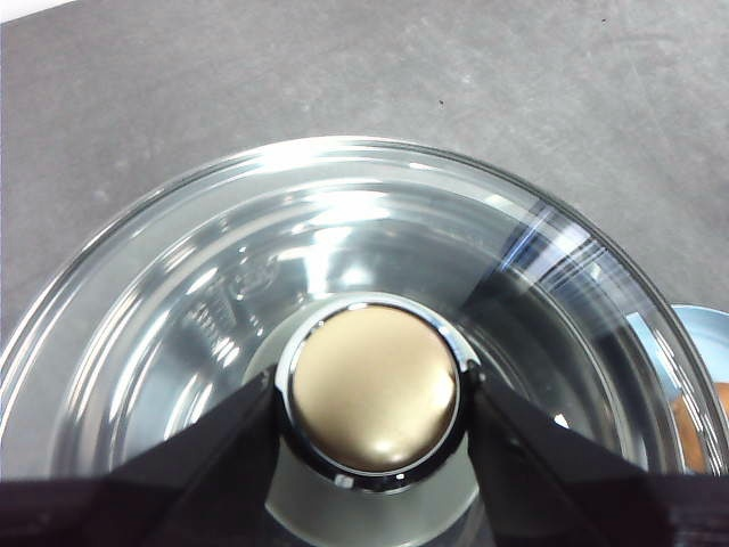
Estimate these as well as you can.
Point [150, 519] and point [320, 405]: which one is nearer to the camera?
Point [150, 519]
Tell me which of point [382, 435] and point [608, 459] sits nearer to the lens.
Point [608, 459]
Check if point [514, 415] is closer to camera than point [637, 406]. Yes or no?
Yes
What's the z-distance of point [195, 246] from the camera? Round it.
Around 18 cm
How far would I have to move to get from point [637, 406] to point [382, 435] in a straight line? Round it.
Around 10 cm
